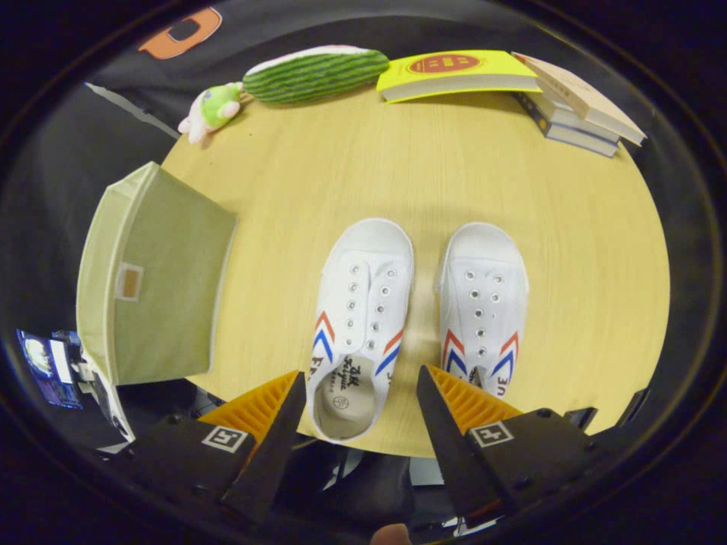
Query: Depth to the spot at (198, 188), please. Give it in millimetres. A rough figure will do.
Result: 382 millimeters
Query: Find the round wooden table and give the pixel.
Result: (453, 182)
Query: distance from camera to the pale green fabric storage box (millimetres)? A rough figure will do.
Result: 202 millimeters
